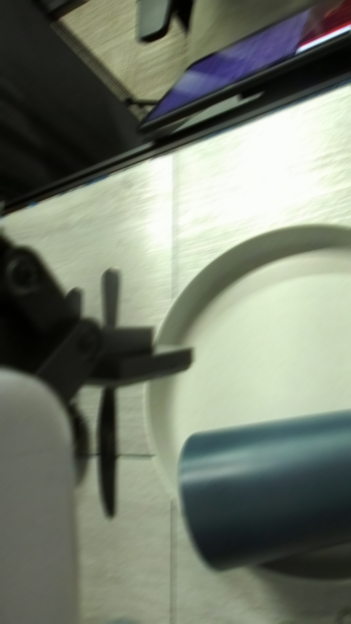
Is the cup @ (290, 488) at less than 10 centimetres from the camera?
nope
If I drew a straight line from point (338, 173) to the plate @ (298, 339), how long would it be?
approx 14.3 centimetres
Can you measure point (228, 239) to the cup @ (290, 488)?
Just about 22.9 centimetres.
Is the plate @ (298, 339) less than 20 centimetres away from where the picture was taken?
nope
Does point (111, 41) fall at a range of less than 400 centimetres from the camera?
yep
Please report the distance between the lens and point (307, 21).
Maybe 46.0 centimetres.
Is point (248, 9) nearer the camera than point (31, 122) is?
yep
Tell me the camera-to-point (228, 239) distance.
I'd estimate 41.0 centimetres.
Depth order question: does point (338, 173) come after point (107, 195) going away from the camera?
nope
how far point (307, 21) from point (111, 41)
About 205.0 centimetres.
